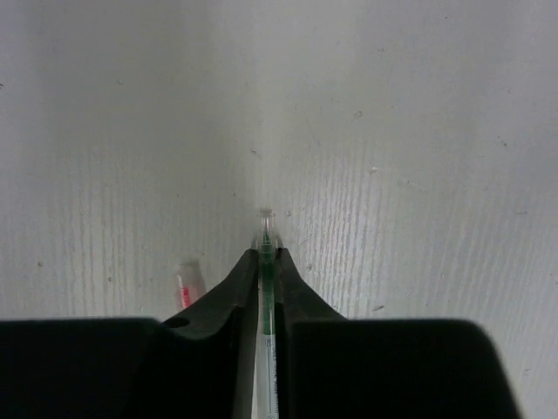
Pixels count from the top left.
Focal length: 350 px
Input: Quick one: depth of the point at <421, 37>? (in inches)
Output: About 5.4 in.
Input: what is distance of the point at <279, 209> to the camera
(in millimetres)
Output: About 147 mm.
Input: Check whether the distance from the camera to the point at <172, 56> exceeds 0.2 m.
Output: No.
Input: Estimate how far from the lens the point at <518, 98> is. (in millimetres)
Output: About 145 mm.
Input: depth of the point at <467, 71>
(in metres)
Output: About 0.141 m.
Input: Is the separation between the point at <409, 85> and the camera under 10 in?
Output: Yes.
